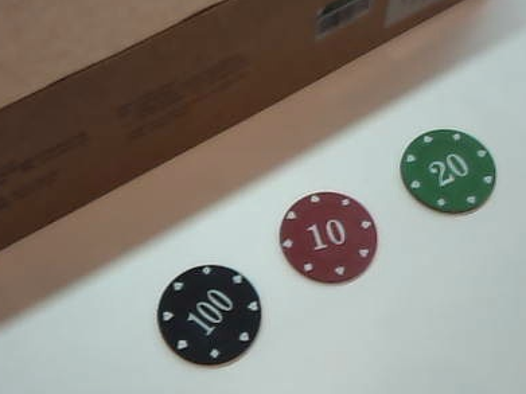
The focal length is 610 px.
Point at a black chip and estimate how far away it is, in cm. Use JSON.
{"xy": [209, 315], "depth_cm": 22.6}
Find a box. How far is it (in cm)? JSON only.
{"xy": [11, 85], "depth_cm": 18.4}
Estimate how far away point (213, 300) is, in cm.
22.8
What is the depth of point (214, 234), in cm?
24.0
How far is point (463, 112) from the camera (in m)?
0.264
